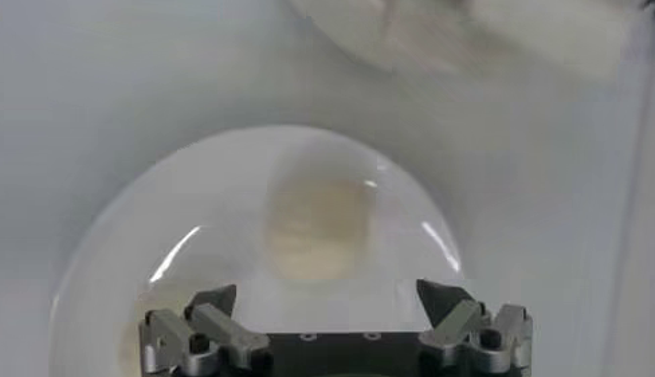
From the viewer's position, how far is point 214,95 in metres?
0.321

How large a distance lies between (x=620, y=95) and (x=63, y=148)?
0.505 metres

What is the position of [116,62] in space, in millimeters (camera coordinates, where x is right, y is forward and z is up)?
(-146, 298, 87)

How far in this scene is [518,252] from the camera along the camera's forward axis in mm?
415

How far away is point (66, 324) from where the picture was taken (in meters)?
0.268

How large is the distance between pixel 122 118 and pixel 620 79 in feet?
1.533

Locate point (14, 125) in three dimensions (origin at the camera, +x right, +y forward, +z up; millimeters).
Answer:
(-204, 278, 41)

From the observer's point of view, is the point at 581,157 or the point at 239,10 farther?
the point at 581,157

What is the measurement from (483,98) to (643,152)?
20.0cm

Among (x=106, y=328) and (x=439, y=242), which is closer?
(x=106, y=328)

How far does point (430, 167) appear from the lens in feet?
1.254

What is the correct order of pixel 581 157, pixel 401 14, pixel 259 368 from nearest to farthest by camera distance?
pixel 259 368
pixel 401 14
pixel 581 157

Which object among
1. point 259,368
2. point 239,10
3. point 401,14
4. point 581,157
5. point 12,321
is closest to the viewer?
point 259,368

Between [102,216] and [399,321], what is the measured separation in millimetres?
237

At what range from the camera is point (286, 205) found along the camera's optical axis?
329 millimetres

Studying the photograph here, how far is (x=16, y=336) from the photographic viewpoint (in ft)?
0.912

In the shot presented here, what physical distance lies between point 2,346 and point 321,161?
245 mm

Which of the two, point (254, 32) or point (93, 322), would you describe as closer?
point (93, 322)

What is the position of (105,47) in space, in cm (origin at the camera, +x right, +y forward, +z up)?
(-15.3, 29.6, 9.7)

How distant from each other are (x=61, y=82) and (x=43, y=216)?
0.090 meters

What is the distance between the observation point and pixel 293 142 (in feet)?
1.022

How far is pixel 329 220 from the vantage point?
34.1cm

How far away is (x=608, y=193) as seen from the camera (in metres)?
0.451
